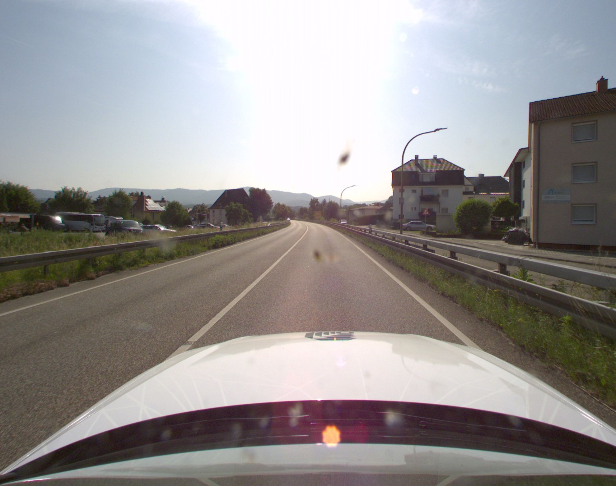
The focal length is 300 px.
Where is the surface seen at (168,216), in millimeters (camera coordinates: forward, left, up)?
(73854, 33020, 6574)

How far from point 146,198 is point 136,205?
3865mm

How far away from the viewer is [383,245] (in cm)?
1392

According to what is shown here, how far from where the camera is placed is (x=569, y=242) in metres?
18.7

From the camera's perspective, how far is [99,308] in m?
5.81

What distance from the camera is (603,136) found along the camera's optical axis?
17204 mm

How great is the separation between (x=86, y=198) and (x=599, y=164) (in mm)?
72877

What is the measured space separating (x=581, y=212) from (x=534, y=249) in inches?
148

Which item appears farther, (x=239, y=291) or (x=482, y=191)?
(x=482, y=191)

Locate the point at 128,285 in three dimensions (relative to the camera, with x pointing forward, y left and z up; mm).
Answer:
(7878, 4412, -1006)

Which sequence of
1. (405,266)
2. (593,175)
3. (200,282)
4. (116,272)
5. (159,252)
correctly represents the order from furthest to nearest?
(593,175) > (159,252) > (116,272) > (405,266) > (200,282)

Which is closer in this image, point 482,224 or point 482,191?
point 482,224

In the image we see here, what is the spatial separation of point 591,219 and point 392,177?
3835 centimetres

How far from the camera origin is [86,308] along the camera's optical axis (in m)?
5.81

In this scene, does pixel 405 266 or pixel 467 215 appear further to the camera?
pixel 467 215

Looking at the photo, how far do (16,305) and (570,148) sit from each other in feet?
87.3

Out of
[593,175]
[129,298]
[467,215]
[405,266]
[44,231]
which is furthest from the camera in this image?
[467,215]

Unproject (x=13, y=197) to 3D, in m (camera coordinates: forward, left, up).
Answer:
(50.81, 46.98, 7.45)

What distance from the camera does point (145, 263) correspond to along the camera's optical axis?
11.1 m

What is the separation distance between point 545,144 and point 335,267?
19300 millimetres

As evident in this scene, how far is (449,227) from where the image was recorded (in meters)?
35.4

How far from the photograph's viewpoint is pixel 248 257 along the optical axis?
1299cm

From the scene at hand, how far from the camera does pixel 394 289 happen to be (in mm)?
6430
